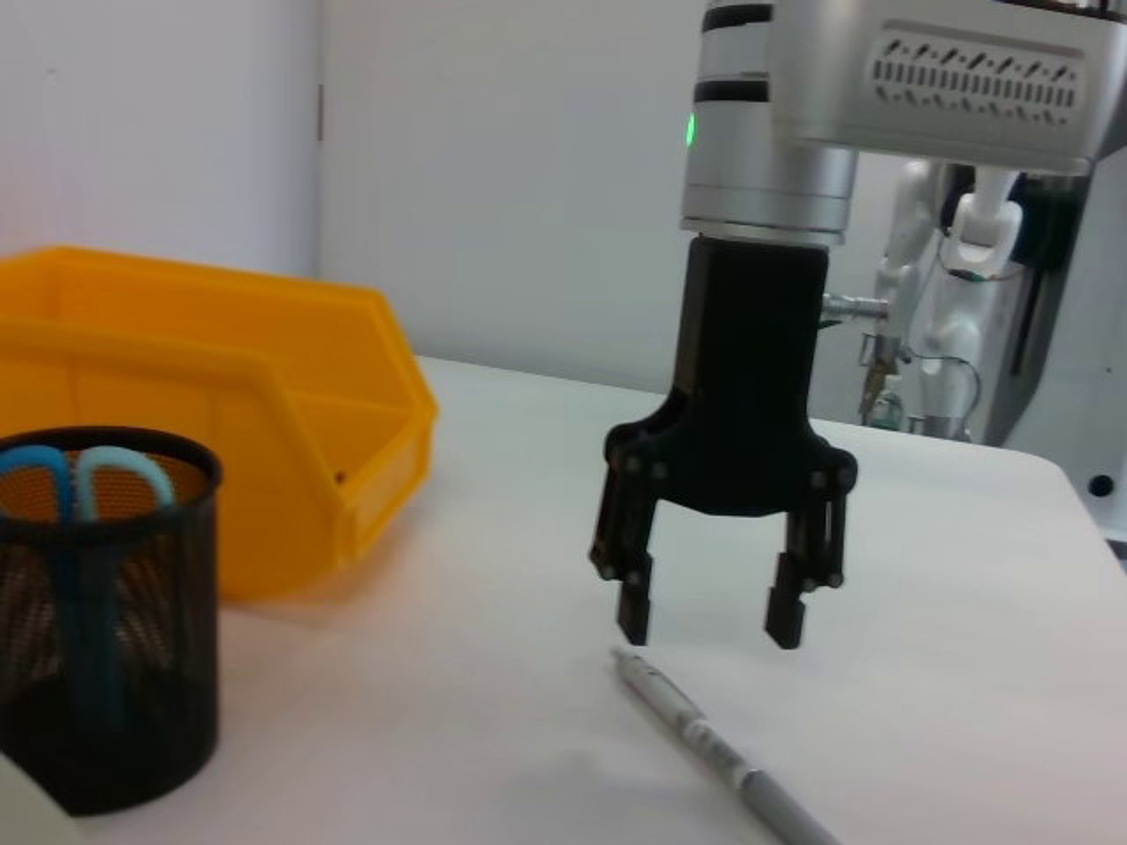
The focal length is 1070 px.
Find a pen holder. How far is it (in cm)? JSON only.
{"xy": [104, 652], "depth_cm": 32.8}
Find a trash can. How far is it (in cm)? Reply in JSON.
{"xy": [228, 405], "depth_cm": 43.5}
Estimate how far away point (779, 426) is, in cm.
35.0
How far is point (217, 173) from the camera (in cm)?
73.2
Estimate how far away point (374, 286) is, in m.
0.901
